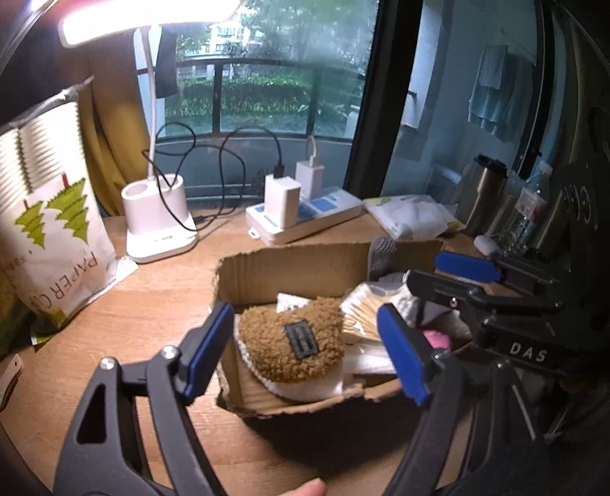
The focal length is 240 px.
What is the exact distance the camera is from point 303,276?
0.23 metres

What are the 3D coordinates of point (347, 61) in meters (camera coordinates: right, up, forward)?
(0.090, 0.373, 0.357)

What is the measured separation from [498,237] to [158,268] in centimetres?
61.8

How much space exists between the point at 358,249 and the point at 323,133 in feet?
1.11

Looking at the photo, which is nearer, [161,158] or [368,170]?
[161,158]

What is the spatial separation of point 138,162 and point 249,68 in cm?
25.7

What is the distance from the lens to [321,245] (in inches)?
8.35

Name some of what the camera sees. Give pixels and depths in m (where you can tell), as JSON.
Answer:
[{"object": "open cardboard box", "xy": [275, 263], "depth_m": 0.209}, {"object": "paper cup bag", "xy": [46, 229]}, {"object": "brown fleecy pouch", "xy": [294, 343], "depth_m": 0.131}]

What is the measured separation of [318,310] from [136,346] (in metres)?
0.17

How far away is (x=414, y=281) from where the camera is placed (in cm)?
14.2

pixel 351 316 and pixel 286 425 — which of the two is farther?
pixel 351 316

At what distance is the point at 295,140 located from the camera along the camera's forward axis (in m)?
0.45

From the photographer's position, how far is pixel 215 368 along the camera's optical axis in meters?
0.08

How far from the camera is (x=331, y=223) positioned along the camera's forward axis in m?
0.36

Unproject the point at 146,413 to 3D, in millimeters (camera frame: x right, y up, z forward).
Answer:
(-126, -135, 119)

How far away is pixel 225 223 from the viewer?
1.097 feet

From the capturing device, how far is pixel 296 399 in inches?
5.63

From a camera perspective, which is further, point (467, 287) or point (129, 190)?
point (129, 190)
